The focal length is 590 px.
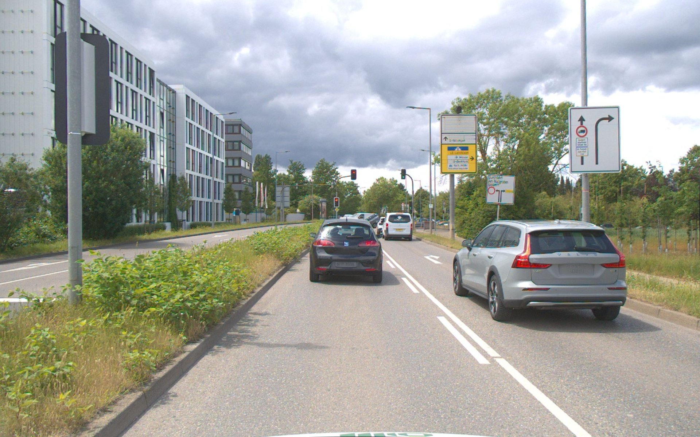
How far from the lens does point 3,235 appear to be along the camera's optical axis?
2081 cm

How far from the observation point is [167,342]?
5.82m

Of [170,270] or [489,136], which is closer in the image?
[170,270]

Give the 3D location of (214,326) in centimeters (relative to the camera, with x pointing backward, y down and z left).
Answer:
(-725, 131, 174)

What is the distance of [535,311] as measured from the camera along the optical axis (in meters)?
9.66

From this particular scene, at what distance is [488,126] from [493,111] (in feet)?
8.01

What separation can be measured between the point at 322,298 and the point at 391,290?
78.6 inches

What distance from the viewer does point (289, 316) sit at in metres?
9.06

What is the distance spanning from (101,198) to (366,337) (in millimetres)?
25289

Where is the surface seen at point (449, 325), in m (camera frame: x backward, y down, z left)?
(-8.41, 1.51, -1.33)

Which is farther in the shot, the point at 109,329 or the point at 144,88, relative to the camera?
the point at 144,88

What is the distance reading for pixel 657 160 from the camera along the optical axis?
97.1ft

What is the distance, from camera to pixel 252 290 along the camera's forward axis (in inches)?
371

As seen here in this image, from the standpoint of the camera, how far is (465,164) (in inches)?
1421

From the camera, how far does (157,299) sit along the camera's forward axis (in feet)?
22.3

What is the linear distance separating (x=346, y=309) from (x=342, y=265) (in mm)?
3233

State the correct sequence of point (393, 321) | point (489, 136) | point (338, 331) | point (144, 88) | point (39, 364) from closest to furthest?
point (39, 364), point (338, 331), point (393, 321), point (489, 136), point (144, 88)

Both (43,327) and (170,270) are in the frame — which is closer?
(43,327)

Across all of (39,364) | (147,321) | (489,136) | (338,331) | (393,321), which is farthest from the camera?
(489,136)

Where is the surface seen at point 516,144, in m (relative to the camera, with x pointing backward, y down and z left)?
(-51.19, -5.88, -13.96)

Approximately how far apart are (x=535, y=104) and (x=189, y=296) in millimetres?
55250

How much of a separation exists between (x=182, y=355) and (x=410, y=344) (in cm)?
273

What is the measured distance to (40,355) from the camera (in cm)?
495
